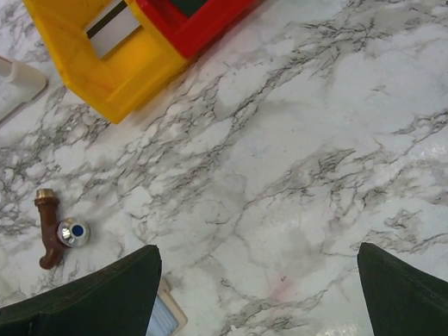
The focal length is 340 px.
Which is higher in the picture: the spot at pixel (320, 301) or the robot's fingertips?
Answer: In the picture, the robot's fingertips appear higher than the spot at pixel (320, 301).
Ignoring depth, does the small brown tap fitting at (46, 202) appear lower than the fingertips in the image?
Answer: No.
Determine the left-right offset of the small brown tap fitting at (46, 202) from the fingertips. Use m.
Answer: From here, 0.297m left.
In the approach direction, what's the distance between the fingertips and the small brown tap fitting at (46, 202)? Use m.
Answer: 0.221m from the fingertips.
